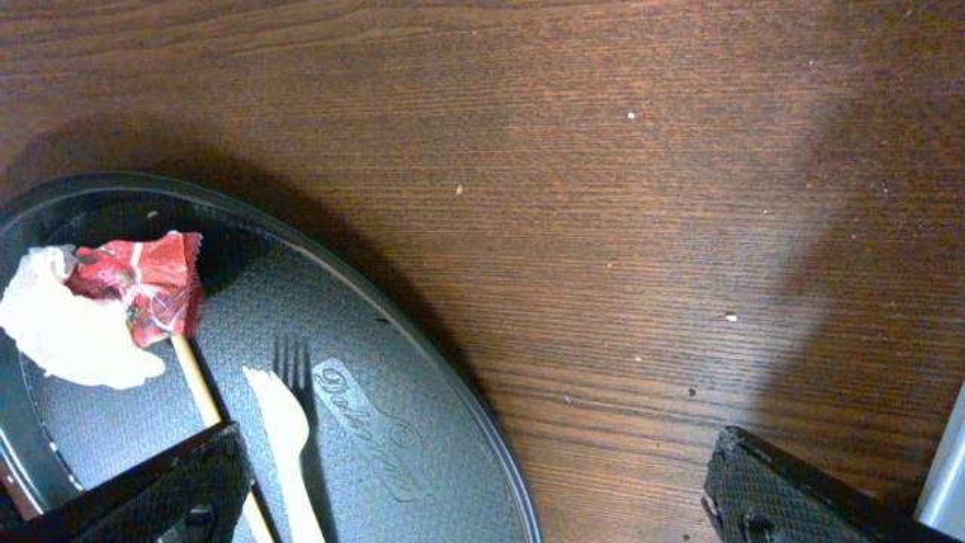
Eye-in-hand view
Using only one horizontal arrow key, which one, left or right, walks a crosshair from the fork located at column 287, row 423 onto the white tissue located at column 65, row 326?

left

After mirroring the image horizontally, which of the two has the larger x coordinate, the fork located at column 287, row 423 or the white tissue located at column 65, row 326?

the white tissue

